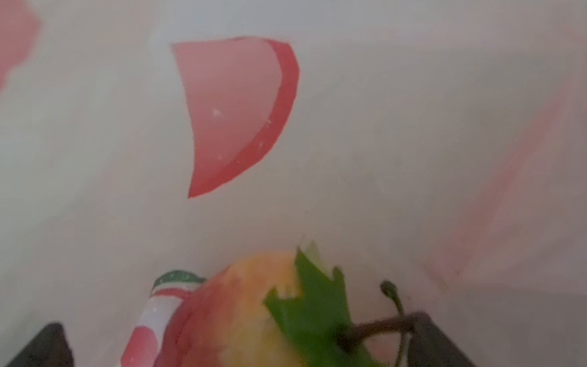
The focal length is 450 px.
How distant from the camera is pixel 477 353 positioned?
0.142 meters

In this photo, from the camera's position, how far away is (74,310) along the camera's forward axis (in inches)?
6.57

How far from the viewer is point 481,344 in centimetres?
14.1

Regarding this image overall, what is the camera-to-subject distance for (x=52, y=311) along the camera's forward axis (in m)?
0.169

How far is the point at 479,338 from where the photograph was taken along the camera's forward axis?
0.465 feet

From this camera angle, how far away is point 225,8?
0.557ft

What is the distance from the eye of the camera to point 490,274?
0.470 feet

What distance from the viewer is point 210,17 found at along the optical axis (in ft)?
0.561
